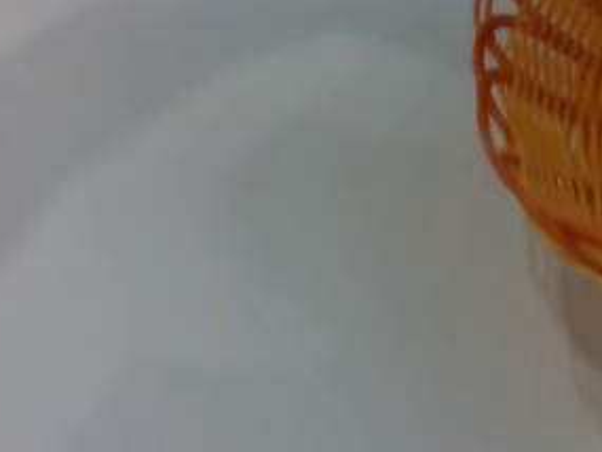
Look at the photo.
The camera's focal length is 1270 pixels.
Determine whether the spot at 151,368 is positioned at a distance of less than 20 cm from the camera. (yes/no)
no
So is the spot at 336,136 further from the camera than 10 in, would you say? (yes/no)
yes
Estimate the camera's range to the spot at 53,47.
45.3 cm
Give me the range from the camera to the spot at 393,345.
33.8 cm
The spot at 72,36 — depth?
45.8 cm
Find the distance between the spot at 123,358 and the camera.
34.5 cm
